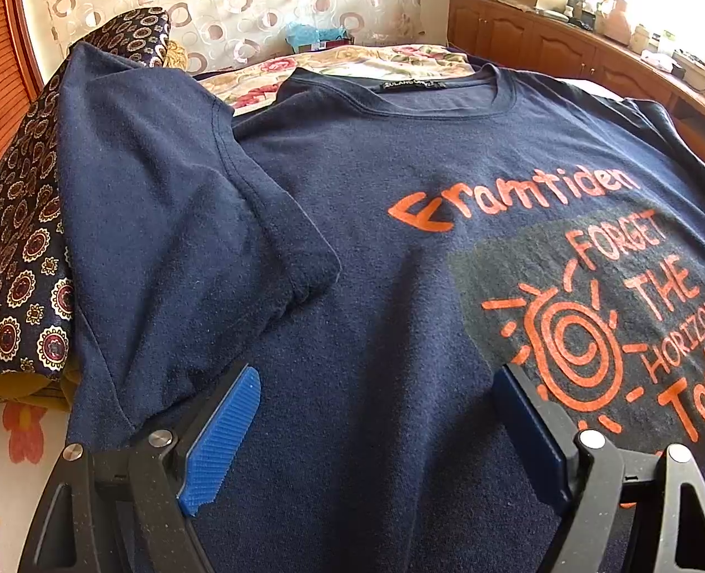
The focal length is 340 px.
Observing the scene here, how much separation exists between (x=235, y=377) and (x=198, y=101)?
17.8 cm

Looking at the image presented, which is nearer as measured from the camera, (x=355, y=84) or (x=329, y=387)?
(x=329, y=387)

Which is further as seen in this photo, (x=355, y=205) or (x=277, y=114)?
(x=277, y=114)

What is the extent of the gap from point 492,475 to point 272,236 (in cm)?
12.7

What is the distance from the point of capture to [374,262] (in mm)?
144

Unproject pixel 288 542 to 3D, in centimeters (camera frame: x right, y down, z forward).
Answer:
(-2.1, 7.8, 8.3)

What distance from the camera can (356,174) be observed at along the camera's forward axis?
7.12 inches

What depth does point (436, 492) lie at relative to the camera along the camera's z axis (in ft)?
0.30

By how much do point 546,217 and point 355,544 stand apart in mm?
171

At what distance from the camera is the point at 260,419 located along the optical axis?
0.11 m

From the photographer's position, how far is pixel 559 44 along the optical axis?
3.221 ft

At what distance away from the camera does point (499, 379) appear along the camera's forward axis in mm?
103

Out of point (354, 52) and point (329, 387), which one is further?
point (354, 52)

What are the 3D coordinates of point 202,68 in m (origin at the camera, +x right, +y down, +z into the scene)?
(-0.814, -1.132, 1.423)

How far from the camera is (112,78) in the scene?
0.426 feet

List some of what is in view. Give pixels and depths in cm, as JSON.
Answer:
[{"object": "navy shirt", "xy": [385, 218], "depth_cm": 16.0}]

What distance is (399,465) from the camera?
3.72 inches

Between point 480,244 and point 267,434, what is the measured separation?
0.389ft
